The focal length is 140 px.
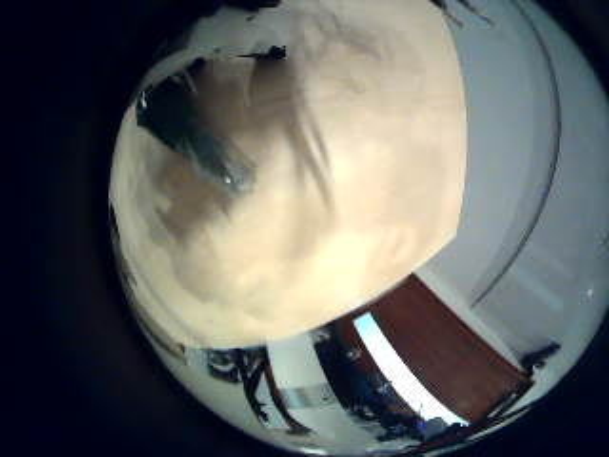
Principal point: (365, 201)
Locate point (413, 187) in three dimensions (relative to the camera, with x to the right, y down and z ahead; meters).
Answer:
(0.045, -0.013, 0.126)

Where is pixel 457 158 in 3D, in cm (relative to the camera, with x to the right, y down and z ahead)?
(10.8, -5.0, 14.5)

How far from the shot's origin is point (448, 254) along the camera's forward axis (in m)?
0.93

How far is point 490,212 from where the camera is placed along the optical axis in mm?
537

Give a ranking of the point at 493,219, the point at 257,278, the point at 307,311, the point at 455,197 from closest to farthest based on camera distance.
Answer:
the point at 257,278
the point at 307,311
the point at 455,197
the point at 493,219

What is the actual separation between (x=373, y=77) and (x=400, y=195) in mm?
92

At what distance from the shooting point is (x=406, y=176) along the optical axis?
11.7 centimetres

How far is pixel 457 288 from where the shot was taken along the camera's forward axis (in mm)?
944

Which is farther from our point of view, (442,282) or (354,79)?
(442,282)

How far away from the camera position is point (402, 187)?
0.12 metres

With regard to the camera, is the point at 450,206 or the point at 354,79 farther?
the point at 450,206

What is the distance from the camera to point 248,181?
60 millimetres

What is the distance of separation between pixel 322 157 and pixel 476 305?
4.631 ft

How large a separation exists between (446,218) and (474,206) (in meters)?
0.62

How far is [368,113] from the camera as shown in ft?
0.27

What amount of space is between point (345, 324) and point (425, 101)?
5.435 ft

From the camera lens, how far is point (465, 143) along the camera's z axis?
0.470 feet

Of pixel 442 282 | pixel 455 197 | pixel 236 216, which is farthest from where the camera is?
pixel 442 282

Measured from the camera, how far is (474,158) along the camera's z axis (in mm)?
516

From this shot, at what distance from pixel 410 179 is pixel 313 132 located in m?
0.09

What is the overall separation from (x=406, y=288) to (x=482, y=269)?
82.6 centimetres

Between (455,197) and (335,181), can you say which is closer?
(335,181)

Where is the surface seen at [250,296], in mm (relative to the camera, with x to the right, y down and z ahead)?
(-104, 85, 89)
